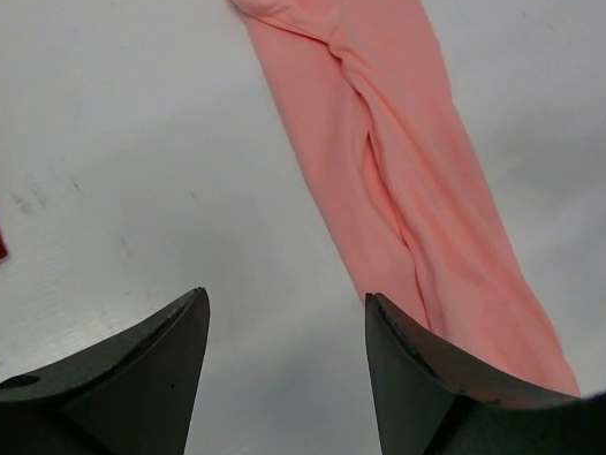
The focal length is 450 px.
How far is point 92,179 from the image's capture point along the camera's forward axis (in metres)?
0.342

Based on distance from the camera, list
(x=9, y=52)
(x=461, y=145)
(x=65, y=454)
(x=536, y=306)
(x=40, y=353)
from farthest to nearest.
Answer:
1. (x=461, y=145)
2. (x=536, y=306)
3. (x=9, y=52)
4. (x=40, y=353)
5. (x=65, y=454)

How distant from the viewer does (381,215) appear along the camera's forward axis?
38.9 cm

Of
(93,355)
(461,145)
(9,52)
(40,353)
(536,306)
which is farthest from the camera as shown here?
(461,145)

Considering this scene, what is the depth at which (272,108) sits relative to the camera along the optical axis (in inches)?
15.72

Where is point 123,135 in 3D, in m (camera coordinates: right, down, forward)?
(-0.142, -0.073, 0.358)

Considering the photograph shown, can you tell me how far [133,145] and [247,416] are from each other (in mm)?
225

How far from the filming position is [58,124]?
34.7 cm

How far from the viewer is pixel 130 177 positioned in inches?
13.76

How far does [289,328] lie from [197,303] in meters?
0.221

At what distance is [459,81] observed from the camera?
46.3 centimetres

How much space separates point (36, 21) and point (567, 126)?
517mm

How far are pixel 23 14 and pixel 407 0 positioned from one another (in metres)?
0.352

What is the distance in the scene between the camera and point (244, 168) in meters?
0.376

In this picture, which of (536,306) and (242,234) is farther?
(536,306)

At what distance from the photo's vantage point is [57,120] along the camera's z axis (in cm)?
34.8

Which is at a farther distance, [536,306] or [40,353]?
[536,306]

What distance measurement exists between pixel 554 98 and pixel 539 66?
40 mm

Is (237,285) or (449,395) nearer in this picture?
(449,395)

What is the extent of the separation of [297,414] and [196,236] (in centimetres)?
15.5

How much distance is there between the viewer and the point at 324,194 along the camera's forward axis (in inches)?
15.13

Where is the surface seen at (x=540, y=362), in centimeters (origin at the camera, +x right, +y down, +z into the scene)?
(20.6, 11.7, 38.3)

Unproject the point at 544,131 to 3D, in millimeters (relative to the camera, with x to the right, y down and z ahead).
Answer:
(254, -100, 475)
